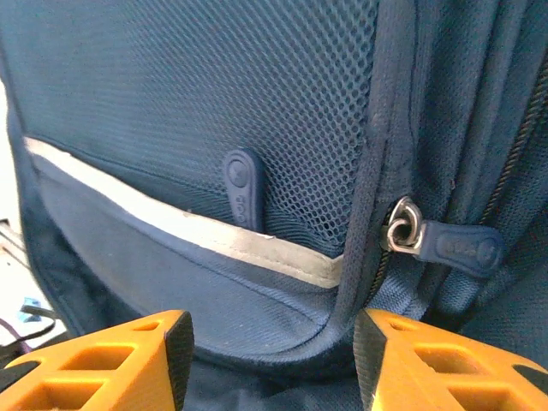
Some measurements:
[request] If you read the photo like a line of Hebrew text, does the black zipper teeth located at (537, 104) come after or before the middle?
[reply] before
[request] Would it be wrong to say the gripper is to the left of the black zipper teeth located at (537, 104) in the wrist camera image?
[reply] no
